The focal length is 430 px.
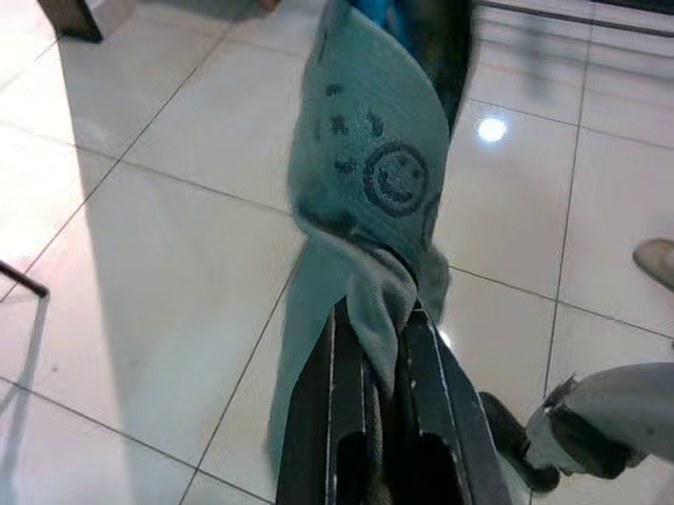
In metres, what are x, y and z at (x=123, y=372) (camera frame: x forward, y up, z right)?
(0.849, -0.243, -0.435)

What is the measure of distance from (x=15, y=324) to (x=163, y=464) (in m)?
0.44

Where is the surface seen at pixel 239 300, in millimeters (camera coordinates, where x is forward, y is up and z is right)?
(915, -106, -218)

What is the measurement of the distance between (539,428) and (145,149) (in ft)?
3.44

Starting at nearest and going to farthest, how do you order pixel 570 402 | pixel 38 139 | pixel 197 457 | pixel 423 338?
pixel 423 338 < pixel 570 402 < pixel 197 457 < pixel 38 139

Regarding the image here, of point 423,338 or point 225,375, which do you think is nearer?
point 423,338

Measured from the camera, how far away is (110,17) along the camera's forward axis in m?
1.27

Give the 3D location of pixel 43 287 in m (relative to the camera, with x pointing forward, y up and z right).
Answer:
(0.928, -0.081, -0.650)

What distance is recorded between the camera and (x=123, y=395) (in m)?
0.83

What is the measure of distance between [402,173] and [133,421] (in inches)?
35.13

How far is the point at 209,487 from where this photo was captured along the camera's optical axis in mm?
749

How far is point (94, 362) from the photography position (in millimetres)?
857

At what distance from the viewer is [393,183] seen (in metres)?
0.09

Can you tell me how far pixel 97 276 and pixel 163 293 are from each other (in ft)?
0.51

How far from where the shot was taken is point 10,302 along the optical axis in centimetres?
89.5

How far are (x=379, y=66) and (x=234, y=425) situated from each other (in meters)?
0.83

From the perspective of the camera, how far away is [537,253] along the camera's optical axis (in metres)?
0.96

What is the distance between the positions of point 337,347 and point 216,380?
33.08 inches

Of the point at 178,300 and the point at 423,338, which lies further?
the point at 178,300

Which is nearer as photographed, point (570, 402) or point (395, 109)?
point (395, 109)

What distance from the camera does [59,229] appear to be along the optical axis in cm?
97.2

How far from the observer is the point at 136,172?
105.3cm

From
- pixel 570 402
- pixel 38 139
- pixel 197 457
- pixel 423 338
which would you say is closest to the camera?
pixel 423 338
